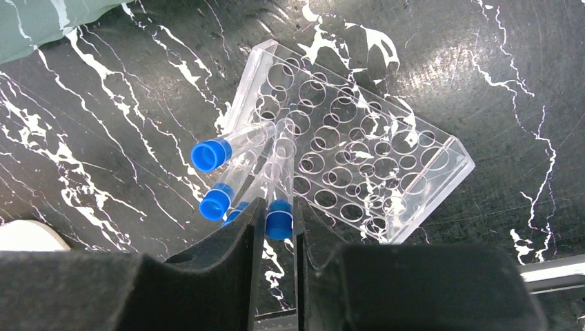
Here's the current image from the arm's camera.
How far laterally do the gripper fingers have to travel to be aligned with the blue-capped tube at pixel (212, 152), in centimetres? Left by 2.7 centimetres
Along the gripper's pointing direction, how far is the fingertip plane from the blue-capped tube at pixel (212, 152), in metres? About 0.006 metres
